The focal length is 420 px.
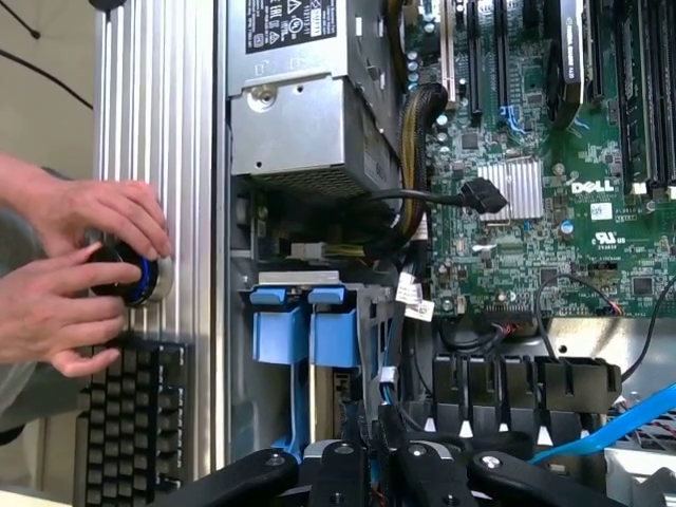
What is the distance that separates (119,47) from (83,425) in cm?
41.5

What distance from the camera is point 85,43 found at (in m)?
1.579

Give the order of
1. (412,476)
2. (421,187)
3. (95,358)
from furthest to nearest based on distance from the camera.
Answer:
(95,358), (421,187), (412,476)

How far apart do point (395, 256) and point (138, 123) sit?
336 millimetres

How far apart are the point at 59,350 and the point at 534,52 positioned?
45.0 centimetres

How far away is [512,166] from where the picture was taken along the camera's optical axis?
0.307 metres

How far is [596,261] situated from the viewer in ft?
0.968

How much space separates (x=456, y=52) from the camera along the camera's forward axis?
1.071 feet

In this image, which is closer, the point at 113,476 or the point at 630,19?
the point at 630,19

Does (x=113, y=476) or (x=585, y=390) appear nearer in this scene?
(x=585, y=390)

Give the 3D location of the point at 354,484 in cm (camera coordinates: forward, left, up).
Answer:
(8.4, -0.3, -4.6)

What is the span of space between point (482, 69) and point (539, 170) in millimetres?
94

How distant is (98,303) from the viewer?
0.356 meters

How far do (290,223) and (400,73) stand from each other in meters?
0.169

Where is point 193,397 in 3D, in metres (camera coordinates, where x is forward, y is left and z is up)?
(0.410, 0.142, -0.138)

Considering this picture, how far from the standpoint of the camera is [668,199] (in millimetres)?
273

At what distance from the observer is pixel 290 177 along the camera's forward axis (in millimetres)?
225

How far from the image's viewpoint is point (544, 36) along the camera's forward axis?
29.1 cm

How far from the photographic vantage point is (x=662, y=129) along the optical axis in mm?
271

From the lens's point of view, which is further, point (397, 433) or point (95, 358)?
point (95, 358)

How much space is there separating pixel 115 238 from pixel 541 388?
1.242 ft

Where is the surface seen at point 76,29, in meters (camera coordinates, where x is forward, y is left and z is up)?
(1.601, 1.015, 0.894)

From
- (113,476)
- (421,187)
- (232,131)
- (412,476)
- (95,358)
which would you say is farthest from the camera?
(113,476)
